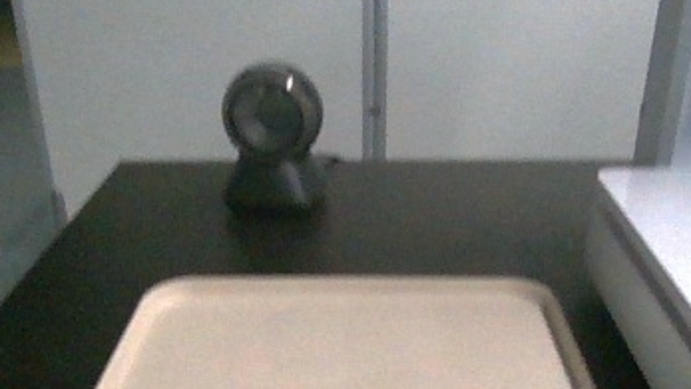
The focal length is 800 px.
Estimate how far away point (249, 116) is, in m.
0.724
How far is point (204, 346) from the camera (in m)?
0.549
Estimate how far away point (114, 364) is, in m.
0.506
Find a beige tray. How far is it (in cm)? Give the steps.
Pixel: (241, 376)
Opposite edges: (102, 378), (590, 381)
Apparent size = √((590 − 102)² + (381 − 378)²) = 488 px
Actual size ≈ 30.2 cm
Distance from the camera = focal length × actual size ÷ apparent size = 800 × 30.2 ÷ 488 = 49.5 cm
